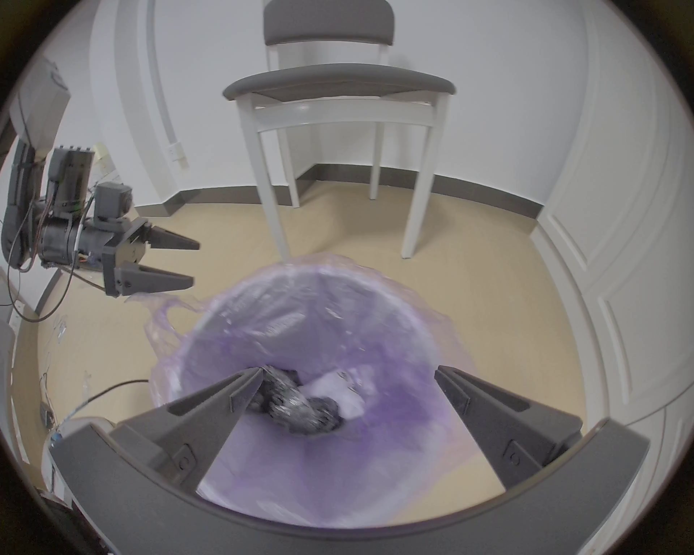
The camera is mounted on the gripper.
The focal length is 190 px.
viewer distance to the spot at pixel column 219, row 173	70 cm
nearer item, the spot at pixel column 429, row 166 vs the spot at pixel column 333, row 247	the spot at pixel column 429, row 166
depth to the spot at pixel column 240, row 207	78 cm
